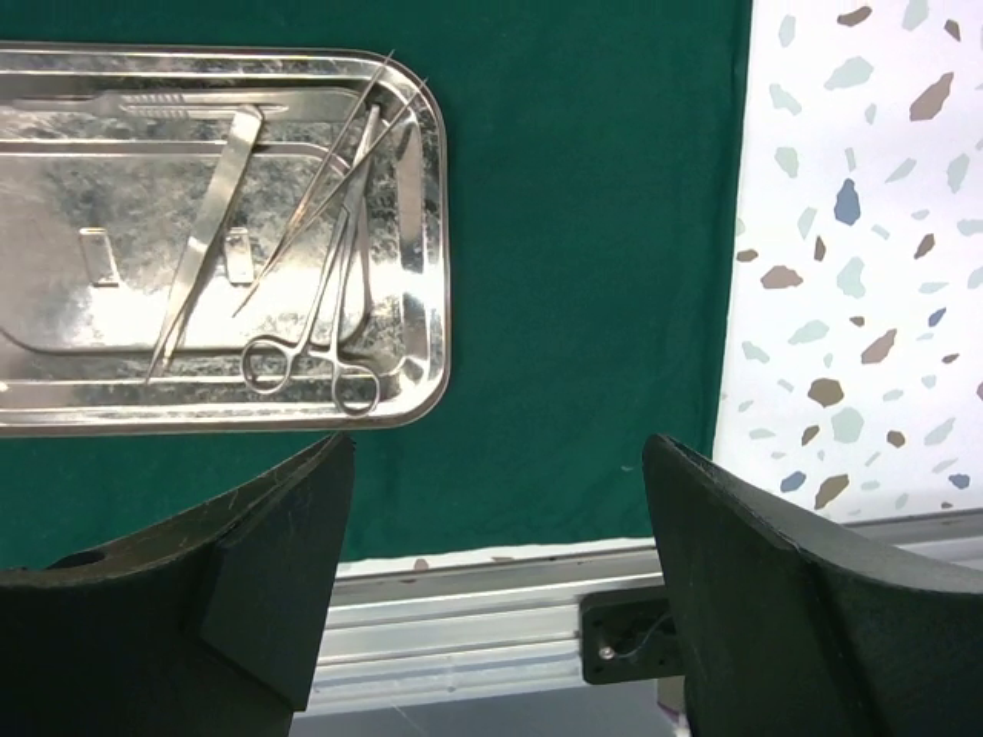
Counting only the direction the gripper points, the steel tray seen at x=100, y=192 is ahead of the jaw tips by 13.9 centimeters.
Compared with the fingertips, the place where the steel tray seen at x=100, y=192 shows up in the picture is higher.
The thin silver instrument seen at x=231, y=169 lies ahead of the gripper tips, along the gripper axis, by 14.6 centimeters.
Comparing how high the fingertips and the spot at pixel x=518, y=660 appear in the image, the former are higher.
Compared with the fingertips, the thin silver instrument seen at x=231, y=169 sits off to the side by 11.3 centimeters to the left.
